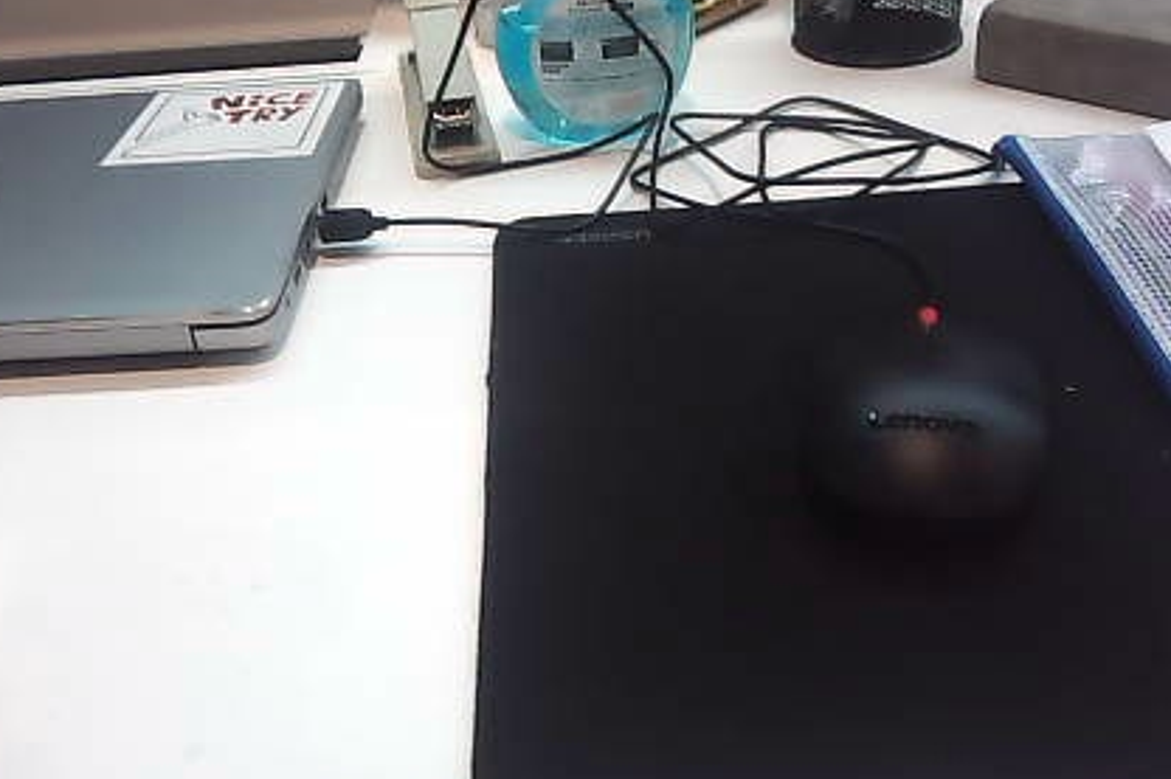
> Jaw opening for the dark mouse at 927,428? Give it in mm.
About 57 mm across.
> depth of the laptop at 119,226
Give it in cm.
The laptop at 119,226 sits about 48.3 cm away.
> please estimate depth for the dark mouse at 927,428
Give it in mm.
The dark mouse at 927,428 sits about 318 mm away.
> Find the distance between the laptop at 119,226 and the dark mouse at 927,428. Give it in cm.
Somewhere around 30.8 cm.
